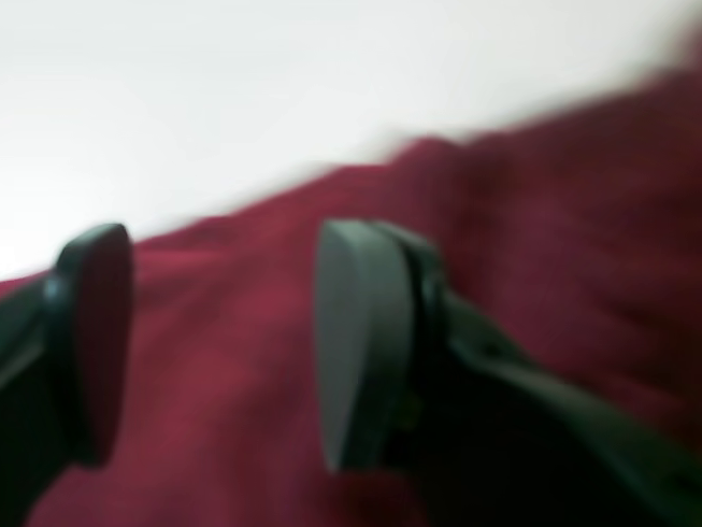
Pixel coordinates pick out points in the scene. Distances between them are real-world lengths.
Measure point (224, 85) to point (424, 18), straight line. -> Somewhere around 9.8 centimeters.
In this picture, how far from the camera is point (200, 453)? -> Maybe 18.6 centimeters.
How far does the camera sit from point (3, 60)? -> Close to 26.3 centimeters.
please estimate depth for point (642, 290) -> Roughly 22.9 centimeters.
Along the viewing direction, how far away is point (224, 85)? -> That's 26.7 centimeters.
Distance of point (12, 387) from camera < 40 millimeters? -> nope
